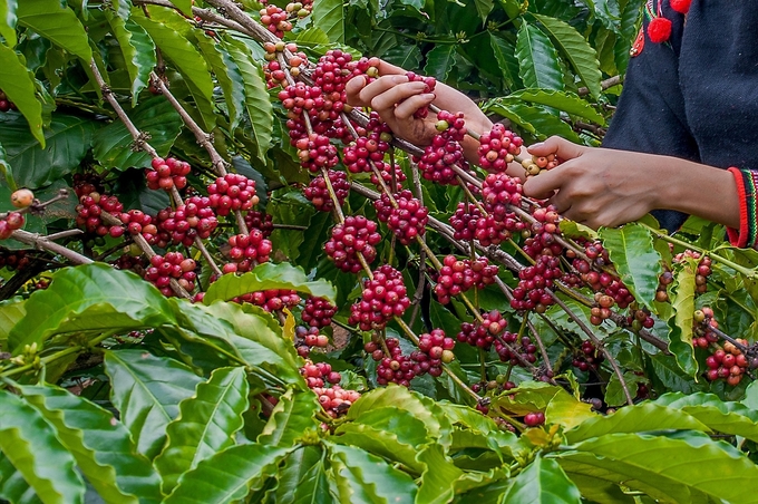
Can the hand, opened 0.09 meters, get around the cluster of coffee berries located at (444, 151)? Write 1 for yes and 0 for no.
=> 1
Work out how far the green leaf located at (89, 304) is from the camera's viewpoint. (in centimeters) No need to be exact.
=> 91
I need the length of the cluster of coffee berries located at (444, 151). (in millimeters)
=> 82
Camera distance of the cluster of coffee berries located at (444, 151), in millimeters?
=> 1293
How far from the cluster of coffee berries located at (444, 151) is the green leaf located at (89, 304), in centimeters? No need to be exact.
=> 52
